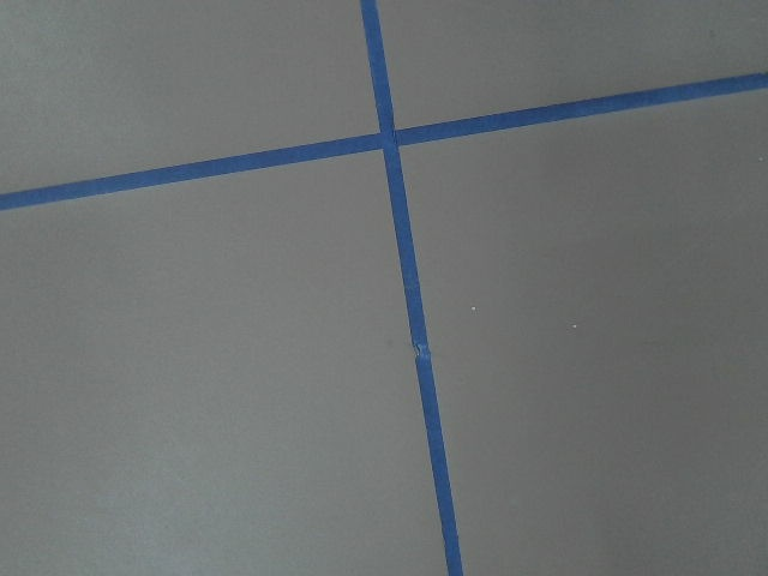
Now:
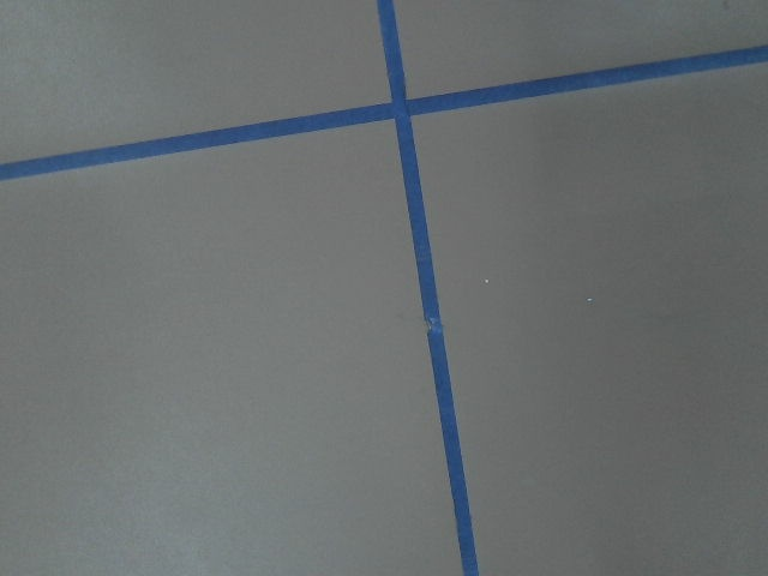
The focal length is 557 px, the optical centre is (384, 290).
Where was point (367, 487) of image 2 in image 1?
[358, 509]
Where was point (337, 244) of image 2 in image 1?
[327, 272]
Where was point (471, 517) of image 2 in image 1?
[459, 538]
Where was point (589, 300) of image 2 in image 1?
[575, 327]
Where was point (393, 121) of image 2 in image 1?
[381, 152]
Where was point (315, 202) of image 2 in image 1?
[304, 231]
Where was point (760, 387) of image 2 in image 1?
[743, 411]
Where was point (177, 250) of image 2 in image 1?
[168, 278]
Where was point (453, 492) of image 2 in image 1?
[441, 513]
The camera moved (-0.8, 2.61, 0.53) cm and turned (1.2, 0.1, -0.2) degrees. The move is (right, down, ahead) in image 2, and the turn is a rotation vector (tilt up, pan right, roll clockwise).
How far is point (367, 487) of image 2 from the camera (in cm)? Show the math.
Same point in image 1: (358, 509)
Lens distortion: small
With the camera's turn undone = (358, 509) rotated by (-1.2, -0.1, 0.2) degrees = (356, 523)
Shift in y = 523 - 487 = 36 px
Pixels from centre = 523 - 290 = 233 px
Depth = (focal length · move down - pixels from centre · move ahead) / shift = (557 · 2.61 - 233 · 0.53) / 36 = (1453.77 - 123.49) / 36 = 1330.28 / 36 = 37.0 cm
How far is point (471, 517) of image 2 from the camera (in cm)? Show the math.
Same point in image 1: (459, 538)
Lens distortion: small
With the camera's turn undone = (459, 538) rotated by (-1.2, -0.1, 0.2) degrees = (458, 552)
Shift in y = 552 - 517 = 35 px
Pixels from centre = 552 - 290 = 262 px
Depth = (focal length · move down - pixels from centre · move ahead) / shift = (557 · 2.61 - 262 · 0.53) / 35 = (1453.77 - 138.86) / 35 = 1314.91 / 35 = 37.6 cm
